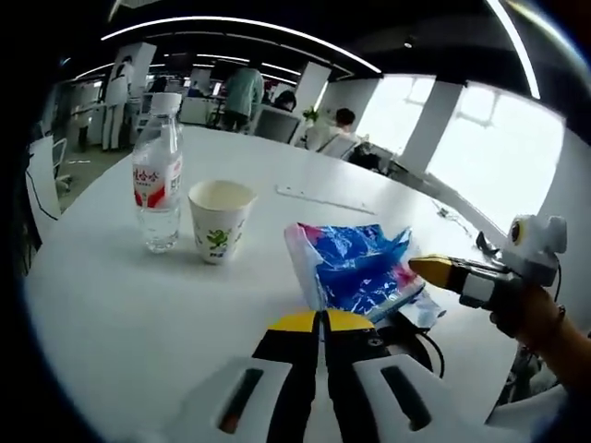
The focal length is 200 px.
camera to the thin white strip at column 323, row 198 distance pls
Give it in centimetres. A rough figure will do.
The depth is 49 centimetres.

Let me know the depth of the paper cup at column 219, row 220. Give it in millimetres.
The depth is 171 millimetres.

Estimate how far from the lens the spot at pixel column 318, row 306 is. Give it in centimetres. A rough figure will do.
12 centimetres from the camera.

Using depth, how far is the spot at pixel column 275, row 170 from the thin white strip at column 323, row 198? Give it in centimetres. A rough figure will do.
Looks like 17 centimetres.

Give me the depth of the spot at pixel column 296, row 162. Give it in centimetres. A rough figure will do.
Somewhere near 68 centimetres.

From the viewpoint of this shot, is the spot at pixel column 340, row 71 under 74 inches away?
No

